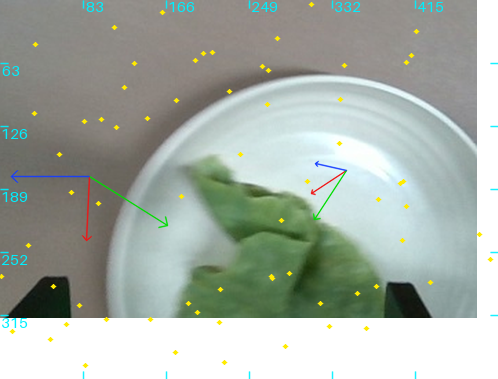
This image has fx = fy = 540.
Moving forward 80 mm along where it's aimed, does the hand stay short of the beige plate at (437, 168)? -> yep
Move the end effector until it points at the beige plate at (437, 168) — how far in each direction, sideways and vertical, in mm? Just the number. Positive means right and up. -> [97, 22]
